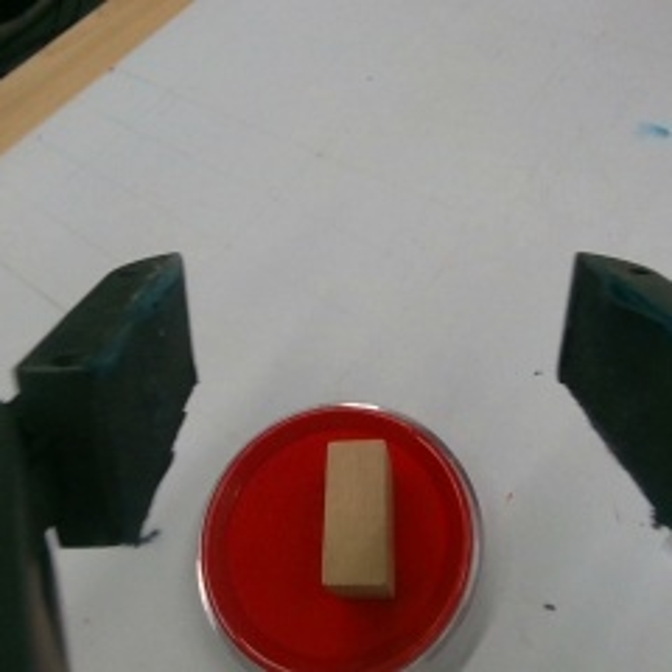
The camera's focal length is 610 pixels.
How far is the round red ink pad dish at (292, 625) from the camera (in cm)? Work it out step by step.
Physical span ≈ 7.6 cm
Edges: (203, 537), (480, 537)
Span in pixels = 480 - 203 = 277 px
Distance = focal length · physical span / span in pixels = 610 · 7.6 / 277 = 16.7 cm
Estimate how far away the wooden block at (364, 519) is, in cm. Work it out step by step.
Physical span ≈ 1.5 cm
Edges: (326, 519), (390, 519)
Span in pixels = 390 - 326 = 64 px
Distance = focal length · physical span / span in pixels = 610 · 1.5 / 64 = 14.3 cm
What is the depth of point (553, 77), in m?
0.268
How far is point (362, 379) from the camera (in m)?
0.207
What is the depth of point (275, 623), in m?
0.159
